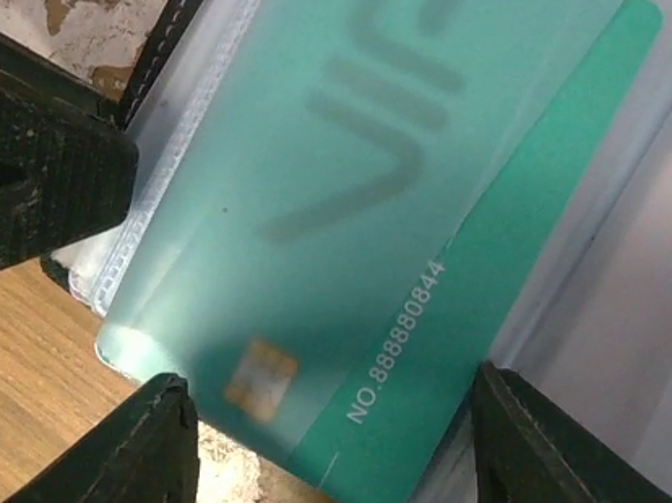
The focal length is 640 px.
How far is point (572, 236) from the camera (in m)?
0.089
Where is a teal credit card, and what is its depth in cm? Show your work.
Pixel: (429, 78)
Edges: (211, 102), (530, 271)
Size in pixels = √((530 − 211)² + (271 − 102)²) = 361 px
Physical size ≈ 5.4 cm
Depth = focal length × physical size / size in pixels = 640 × 5.4 / 361 = 9.6 cm
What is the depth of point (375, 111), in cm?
9.4
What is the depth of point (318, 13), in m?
0.097
